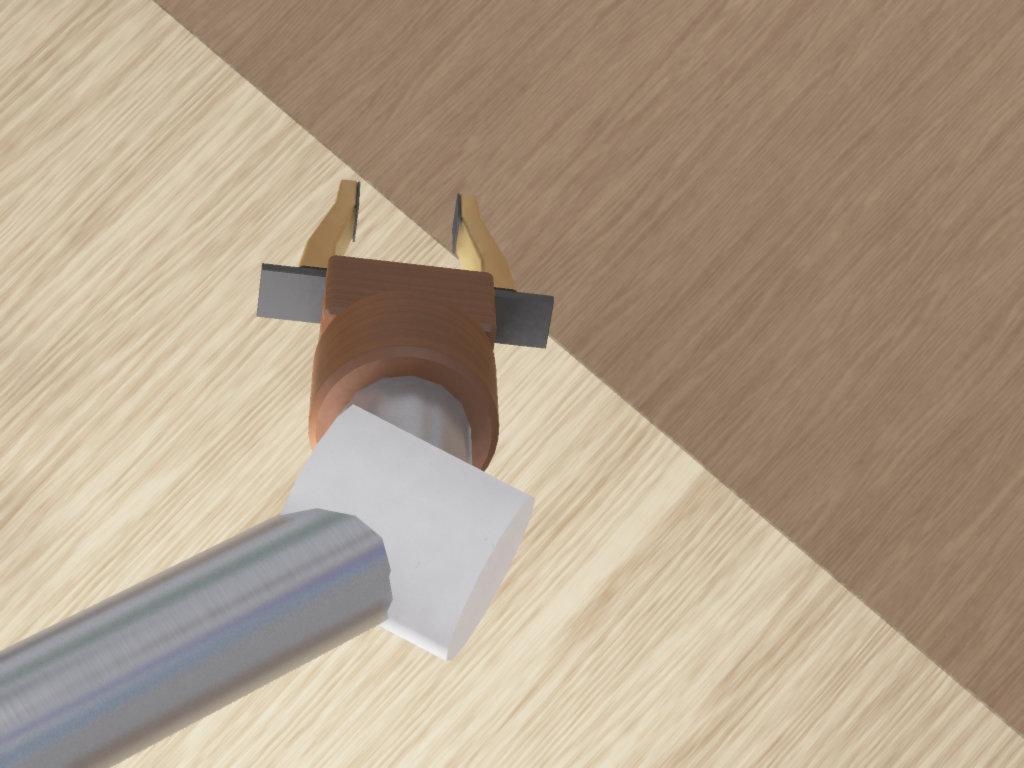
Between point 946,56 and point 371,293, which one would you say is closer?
point 371,293

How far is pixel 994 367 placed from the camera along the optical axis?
84.22 inches

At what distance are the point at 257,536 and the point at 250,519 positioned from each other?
522mm

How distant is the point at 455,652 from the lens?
34.47 inches

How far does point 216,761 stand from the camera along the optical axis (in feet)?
4.305

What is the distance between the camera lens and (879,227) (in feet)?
7.158

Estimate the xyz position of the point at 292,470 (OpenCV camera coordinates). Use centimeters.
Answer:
(-12.5, 4.9, 136.4)

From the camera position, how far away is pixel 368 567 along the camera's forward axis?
0.840 meters

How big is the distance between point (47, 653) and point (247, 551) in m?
0.080

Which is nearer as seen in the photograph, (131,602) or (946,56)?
(131,602)

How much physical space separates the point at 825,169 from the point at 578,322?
0.891ft

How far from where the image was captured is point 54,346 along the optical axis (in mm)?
1388

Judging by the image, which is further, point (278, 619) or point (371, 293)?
point (371, 293)

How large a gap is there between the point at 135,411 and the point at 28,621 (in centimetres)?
13.4

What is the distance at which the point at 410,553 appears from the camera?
84.2 centimetres

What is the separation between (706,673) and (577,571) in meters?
0.091

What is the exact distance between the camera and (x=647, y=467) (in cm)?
136.3

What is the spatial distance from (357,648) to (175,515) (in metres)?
0.129

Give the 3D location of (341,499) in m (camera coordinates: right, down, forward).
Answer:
(-0.060, 0.041, 0.846)

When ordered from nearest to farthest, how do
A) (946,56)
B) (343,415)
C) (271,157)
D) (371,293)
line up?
(343,415) → (371,293) → (271,157) → (946,56)

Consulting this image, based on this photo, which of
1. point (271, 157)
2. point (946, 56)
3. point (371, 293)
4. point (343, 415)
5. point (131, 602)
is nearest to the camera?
point (131, 602)

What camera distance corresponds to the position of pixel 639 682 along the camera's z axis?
1.324 meters

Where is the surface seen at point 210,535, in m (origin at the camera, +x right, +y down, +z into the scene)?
(-0.170, 0.085, 1.352)
